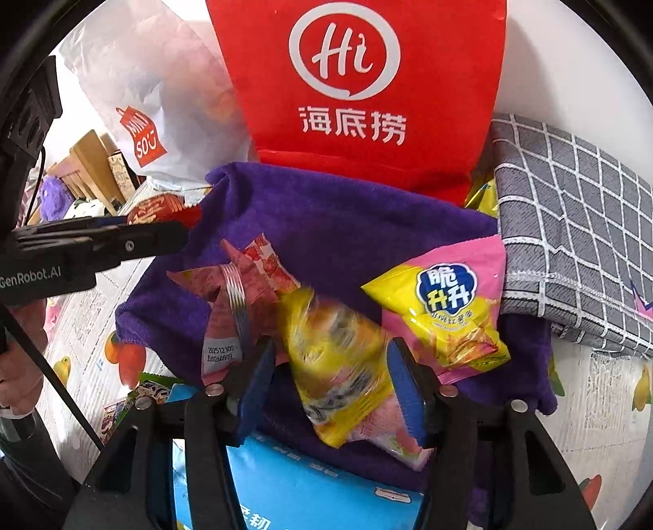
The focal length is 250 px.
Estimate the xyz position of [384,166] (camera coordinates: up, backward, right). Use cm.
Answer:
(9.9, -20.5, 4.7)

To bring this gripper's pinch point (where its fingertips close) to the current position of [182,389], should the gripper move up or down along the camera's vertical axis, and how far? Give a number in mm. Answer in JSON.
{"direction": "down", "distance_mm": 30}

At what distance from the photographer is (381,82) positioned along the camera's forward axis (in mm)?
137

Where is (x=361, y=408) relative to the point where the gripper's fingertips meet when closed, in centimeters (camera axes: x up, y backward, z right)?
(-3.1, 1.4, 1.4)

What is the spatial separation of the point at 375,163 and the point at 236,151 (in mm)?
171

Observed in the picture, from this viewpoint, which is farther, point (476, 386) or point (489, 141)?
point (489, 141)

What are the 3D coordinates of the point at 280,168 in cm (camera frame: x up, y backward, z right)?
(11.3, -24.1, -5.4)

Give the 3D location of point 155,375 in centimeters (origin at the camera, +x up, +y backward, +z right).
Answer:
(-8.4, -16.4, -15.1)

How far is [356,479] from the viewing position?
0.312ft

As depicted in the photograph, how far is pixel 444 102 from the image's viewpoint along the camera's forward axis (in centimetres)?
13.3

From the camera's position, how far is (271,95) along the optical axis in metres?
0.176

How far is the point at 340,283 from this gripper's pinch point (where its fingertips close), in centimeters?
7.9

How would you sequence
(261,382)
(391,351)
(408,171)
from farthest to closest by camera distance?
(408,171) → (391,351) → (261,382)

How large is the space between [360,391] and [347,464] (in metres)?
0.049

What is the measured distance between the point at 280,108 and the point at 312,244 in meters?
0.133

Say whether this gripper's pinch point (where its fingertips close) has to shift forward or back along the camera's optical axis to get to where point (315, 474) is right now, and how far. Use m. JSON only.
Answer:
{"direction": "back", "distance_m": 0.037}

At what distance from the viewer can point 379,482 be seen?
0.316ft

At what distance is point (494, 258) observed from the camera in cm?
14.0

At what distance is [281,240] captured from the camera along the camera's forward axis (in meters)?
0.232

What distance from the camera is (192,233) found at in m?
0.224

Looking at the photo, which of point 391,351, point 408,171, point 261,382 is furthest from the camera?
point 408,171

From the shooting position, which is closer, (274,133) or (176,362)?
(176,362)

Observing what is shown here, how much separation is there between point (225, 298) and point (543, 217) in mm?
240

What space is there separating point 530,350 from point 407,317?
0.098m

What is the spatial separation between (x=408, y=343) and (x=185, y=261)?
0.213 m

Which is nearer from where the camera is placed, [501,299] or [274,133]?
[501,299]

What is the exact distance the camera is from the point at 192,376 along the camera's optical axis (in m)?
0.140
